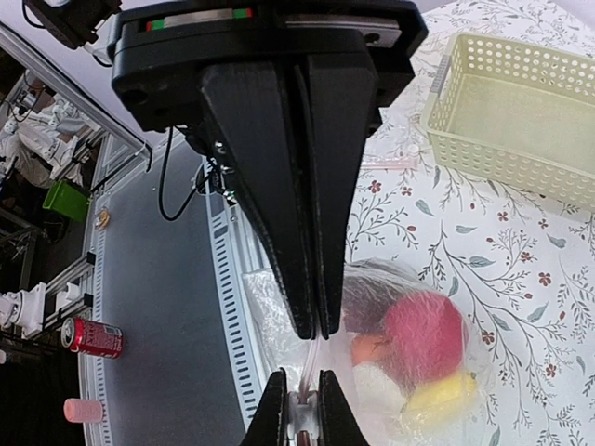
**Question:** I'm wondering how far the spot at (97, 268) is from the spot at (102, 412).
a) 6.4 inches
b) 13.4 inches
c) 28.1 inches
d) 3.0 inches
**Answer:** b

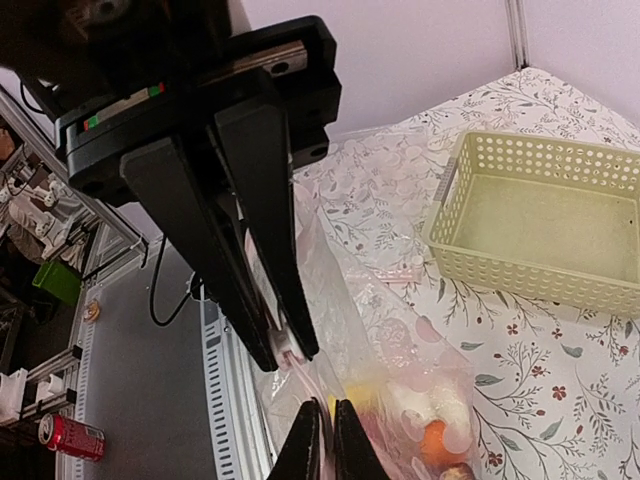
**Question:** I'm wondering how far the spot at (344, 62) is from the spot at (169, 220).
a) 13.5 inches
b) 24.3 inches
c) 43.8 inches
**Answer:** b

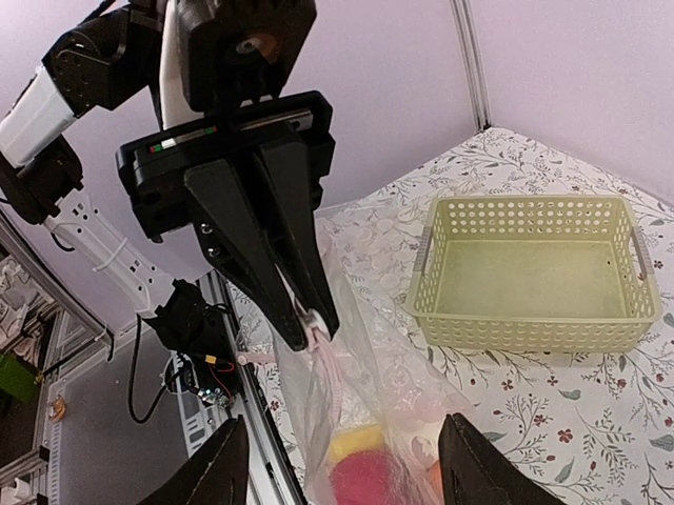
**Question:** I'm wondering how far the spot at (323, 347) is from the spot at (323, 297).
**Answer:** 0.8 inches

